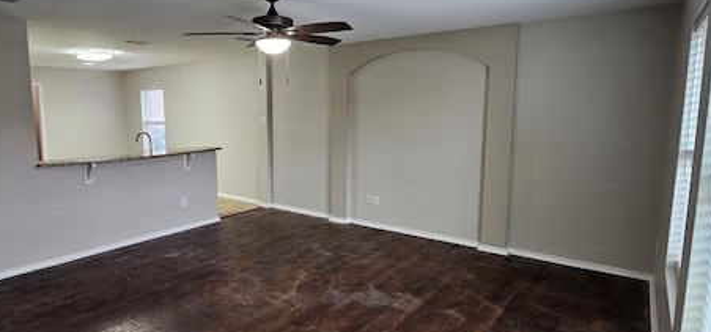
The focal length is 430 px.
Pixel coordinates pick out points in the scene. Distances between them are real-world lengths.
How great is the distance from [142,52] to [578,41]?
5.21m

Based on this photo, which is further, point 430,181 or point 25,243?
point 430,181

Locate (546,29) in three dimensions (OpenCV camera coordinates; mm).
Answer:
(1748, -1272, 4179)

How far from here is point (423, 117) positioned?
197 inches

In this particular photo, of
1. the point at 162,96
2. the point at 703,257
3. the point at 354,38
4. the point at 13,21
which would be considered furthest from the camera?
the point at 162,96

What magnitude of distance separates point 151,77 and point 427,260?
6.26 meters

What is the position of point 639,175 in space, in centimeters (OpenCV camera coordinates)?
(239, 8, 392)

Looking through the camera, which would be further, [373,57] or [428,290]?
[373,57]

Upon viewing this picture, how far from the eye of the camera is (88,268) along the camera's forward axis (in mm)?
3893

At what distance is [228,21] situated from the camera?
3.89 meters

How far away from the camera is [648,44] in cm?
375

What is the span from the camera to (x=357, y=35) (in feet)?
15.7

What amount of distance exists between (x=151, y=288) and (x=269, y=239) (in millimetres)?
1594

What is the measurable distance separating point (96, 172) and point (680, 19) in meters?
5.34

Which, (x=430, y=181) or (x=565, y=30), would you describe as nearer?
(x=565, y=30)

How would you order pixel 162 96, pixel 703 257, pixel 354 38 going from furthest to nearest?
pixel 162 96
pixel 354 38
pixel 703 257

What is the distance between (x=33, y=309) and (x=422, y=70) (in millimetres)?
4280

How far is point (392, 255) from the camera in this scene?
4.49 m

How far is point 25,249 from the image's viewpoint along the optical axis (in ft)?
12.3

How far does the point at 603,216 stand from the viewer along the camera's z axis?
4108 millimetres

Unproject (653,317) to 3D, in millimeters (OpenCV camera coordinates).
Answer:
(2027, 1036, 3182)

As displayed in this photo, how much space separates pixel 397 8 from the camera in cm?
359

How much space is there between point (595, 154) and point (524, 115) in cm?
70
